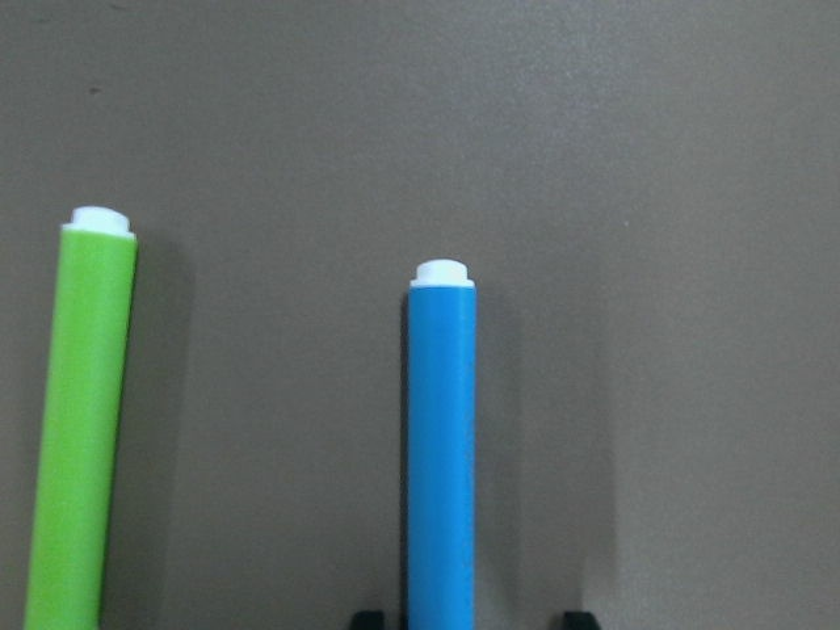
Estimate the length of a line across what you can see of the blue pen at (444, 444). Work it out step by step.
Physical span ≈ 1.5 cm
Endpoints: (408, 444), (473, 444)
Apparent span = 473 - 408 = 65 px
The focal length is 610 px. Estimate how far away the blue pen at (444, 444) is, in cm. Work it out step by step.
Depth = focal length × physical span / apparent span = 610 × 1.5 / 65 = 14.1 cm
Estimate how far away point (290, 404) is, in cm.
14.9
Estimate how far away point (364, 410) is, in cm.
15.0
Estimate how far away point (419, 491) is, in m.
0.136
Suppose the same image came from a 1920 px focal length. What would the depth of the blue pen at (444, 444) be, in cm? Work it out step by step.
Depth = focal length × physical span / apparent span = 1920 × 1.5 / 65 = 44.3 cm
